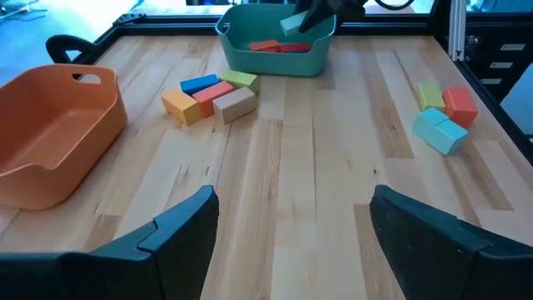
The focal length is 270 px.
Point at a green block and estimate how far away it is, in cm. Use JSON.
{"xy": [241, 79], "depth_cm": 44.7}
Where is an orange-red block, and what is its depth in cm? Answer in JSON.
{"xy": [461, 111], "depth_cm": 37.7}
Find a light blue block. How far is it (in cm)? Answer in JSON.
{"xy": [291, 23], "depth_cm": 51.6}
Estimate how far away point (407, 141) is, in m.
0.382
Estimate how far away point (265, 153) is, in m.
0.374
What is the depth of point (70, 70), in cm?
40.0
